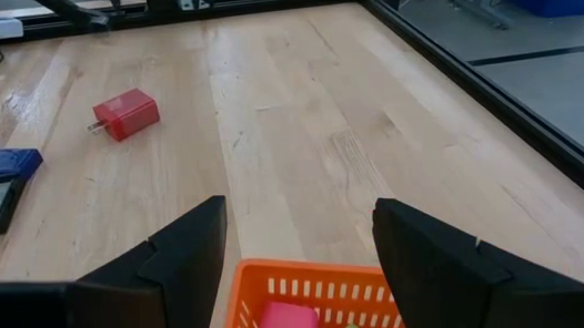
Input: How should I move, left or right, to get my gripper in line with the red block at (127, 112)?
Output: Left.
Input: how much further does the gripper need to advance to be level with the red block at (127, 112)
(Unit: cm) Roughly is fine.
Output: 28 centimeters.
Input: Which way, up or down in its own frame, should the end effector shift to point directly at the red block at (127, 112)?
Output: Down.
